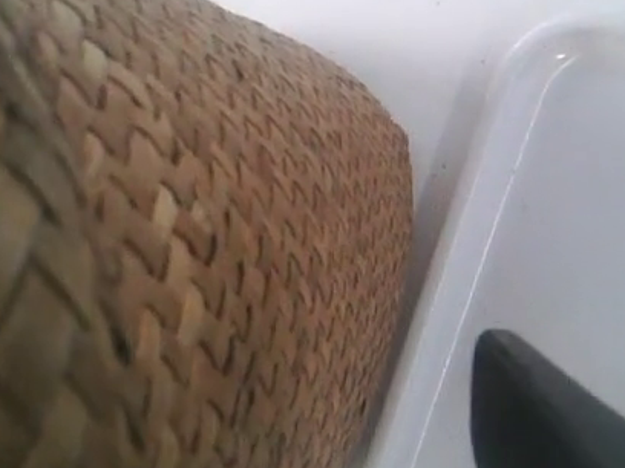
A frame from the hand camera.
[request] What is the depth value of the tray seen at (618, 219)?
[reply] about 26.4 centimetres
[request] What is the depth value of pixel (498, 302)?
[reply] about 27.6 centimetres
[request] What is the depth value of pixel (562, 155)?
[reply] about 27.0 centimetres
[request] What is the depth value of pixel (512, 63)?
[reply] about 27.6 centimetres
[request] What is the depth value of pixel (549, 291)?
[reply] about 27.1 centimetres
